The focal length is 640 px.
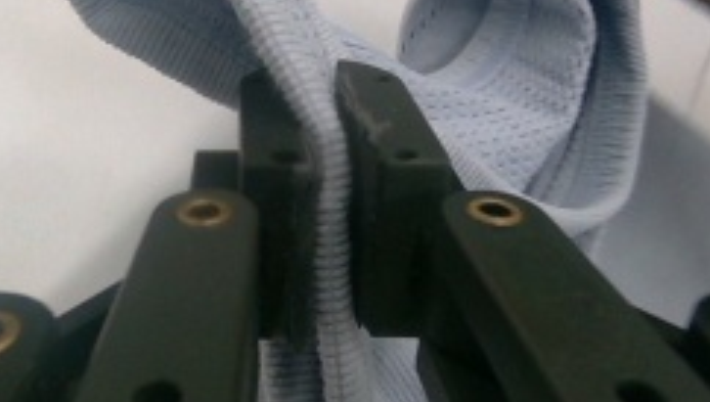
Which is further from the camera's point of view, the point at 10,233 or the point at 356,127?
the point at 10,233

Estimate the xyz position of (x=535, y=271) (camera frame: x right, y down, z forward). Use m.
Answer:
(0.019, 0.008, 0.073)

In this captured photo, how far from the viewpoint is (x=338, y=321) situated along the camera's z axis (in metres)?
0.099

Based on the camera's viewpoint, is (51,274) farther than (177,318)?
Yes

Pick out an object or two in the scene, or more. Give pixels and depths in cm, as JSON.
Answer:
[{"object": "ribbed strap", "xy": [332, 239], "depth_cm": 9.9}]

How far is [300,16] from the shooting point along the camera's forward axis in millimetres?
106

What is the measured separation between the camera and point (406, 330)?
0.324 ft

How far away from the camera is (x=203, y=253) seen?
0.072 m

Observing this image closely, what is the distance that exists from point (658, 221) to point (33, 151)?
26.0 cm

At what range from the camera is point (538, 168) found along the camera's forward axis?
7.77 inches

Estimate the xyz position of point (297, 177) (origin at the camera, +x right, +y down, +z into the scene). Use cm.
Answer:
(-0.8, -0.3, 8.9)

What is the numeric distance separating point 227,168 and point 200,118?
0.127m

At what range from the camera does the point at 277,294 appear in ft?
0.304

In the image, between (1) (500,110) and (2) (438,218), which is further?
(1) (500,110)

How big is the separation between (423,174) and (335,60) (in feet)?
0.128

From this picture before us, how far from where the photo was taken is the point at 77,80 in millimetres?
203

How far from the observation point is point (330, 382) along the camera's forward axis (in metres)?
0.100

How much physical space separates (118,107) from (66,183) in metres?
0.036
